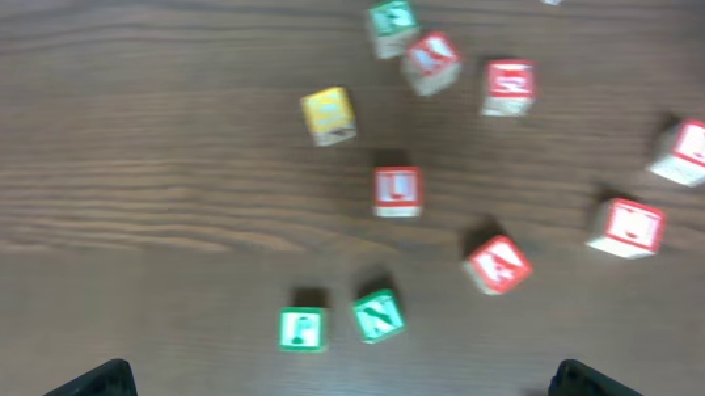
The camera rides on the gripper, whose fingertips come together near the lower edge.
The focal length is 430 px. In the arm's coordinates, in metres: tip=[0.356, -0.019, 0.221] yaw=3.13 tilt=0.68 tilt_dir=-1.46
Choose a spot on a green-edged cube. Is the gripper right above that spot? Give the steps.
Green-edged cube: pixel (302, 332)
Going straight down, the gripper lands at: (366, 346)
Gap right in the image ≈ -0.043 m
Gap up in the image ≈ 0.011 m
Image right, in the arm's axes = (cos(yaw), sin(yaw)) = (cos(3.13), sin(3.13)) = (-1.000, 0.012)
Image up, in the arm's axes = (-sin(yaw), cos(yaw)) = (-0.012, -1.000)
Move = gap right × image right + gap up × image up = -0.043 × (-1.000, 0.012) + 0.011 × (-0.012, -1.000) = (0.043, -0.012) m
Goal = tip + move = (0.356, -0.019) + (0.043, -0.012) = (0.399, -0.031) m
Distance to move = √(0.043² + (-0.012)²) = 0.045 m
Lined up (within 0.02 m)? 0.045 ≥ 0.02, so no
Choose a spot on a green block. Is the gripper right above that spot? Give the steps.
Green block: pixel (389, 19)
Going straight down, the gripper lands at: (366, 346)
Gap right in the image ≈ 0.021 m
Gap up in the image ≈ 0.250 m
Image right, in the arm's axes = (cos(yaw), sin(yaw)) = (cos(3.13), sin(3.13)) = (-1.000, 0.012)
Image up, in the arm's axes = (-sin(yaw), cos(yaw)) = (-0.012, -1.000)
Move = gap right × image right + gap up × image up = 0.021 × (-1.000, 0.012) + 0.250 × (-0.012, -1.000) = (-0.024, -0.250) m
Goal = tip + move = (0.356, -0.019) + (-0.024, -0.250) = (0.332, -0.269) m
Distance to move = √((-0.024)² + (-0.250)²) = 0.251 m
Lined up (within 0.02 m)? 0.251 ≥ 0.02, so no
